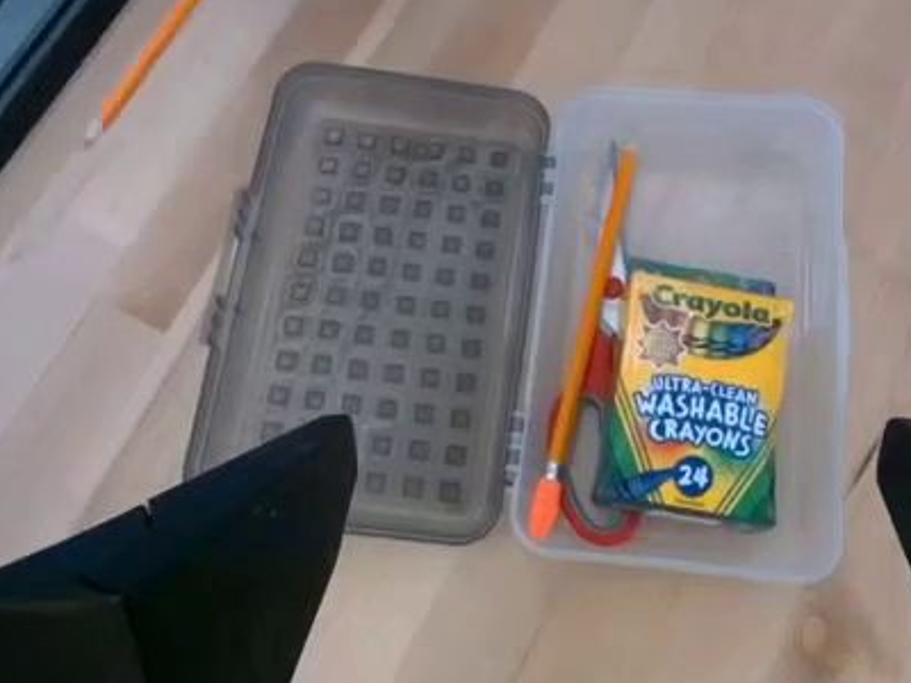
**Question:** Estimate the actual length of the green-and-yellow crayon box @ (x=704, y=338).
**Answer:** 10 cm

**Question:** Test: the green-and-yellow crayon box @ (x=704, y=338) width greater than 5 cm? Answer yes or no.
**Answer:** Yes

